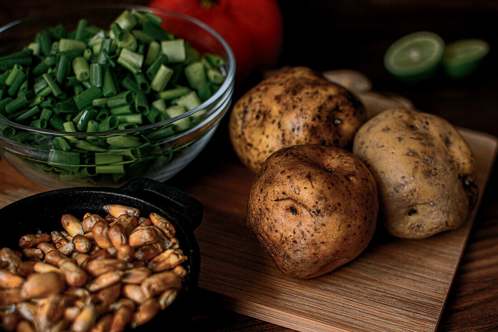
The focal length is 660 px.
Say how far the skillet handle near x=169, y=199 is from the chopped green onion near x=108, y=84. (Unit: cm)
Answer:
9 centimeters
whats closer to the camera the point at x=414, y=218 or the halved lime near x=414, y=56
Answer:
The point at x=414, y=218
checking depth order, the skillet handle or the point at x=164, y=87 nearer the camera?
Answer:
The skillet handle
